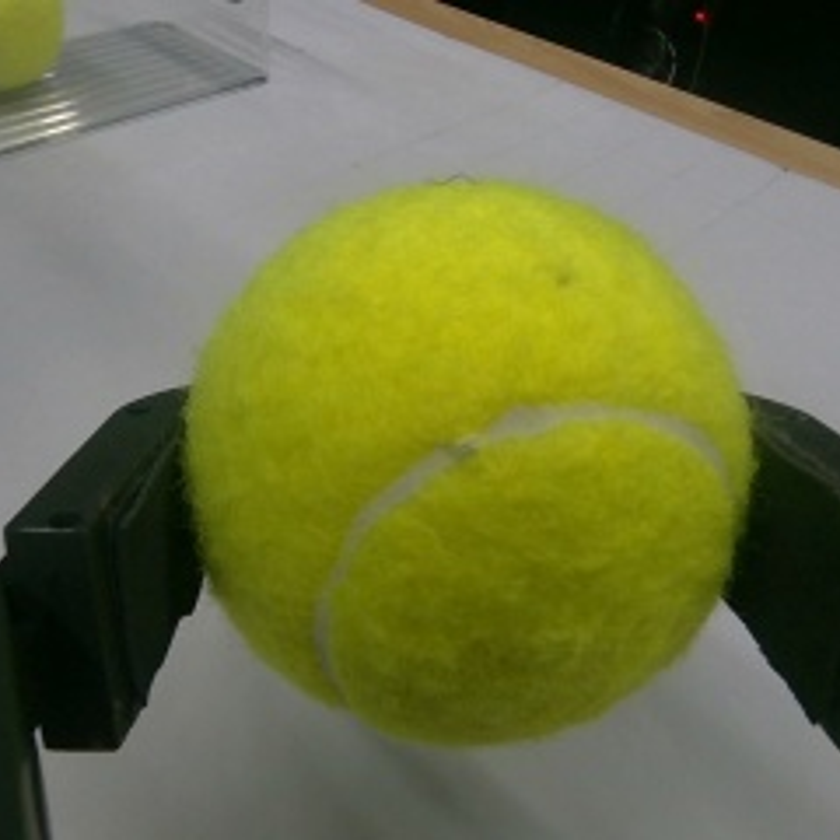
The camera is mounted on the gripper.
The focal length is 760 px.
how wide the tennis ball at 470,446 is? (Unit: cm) 5.6 centimeters.
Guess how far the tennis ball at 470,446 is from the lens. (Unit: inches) 2.4 inches.
